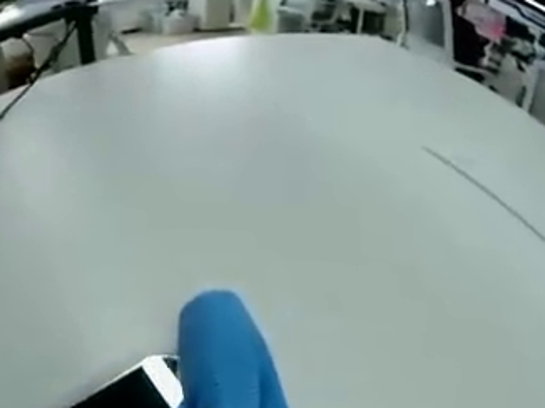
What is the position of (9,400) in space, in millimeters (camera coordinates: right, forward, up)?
(-116, 105, -82)

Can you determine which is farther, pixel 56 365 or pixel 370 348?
pixel 370 348

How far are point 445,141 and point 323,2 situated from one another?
3.337 meters

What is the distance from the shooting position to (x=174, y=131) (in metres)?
0.301

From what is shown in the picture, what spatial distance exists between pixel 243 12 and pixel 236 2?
18.2 centimetres

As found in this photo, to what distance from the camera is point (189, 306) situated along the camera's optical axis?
13.5 cm

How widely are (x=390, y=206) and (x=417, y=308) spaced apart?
0.090 metres

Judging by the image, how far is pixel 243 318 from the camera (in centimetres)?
13.3

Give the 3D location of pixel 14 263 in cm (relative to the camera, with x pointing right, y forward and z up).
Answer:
(-15.2, 16.7, -2.8)

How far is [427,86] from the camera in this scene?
572 mm

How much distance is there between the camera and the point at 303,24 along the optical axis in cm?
313.3

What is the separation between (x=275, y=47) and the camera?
0.600 m

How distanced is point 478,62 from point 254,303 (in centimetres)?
207.5

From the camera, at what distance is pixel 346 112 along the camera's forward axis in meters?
0.382

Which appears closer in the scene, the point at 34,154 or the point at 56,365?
the point at 56,365

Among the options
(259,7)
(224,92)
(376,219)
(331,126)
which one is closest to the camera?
(376,219)

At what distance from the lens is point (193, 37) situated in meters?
3.847

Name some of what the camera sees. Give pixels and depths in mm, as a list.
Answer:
- blue cloth (224, 373): 109 mm
- large white table (328, 209): 237 mm
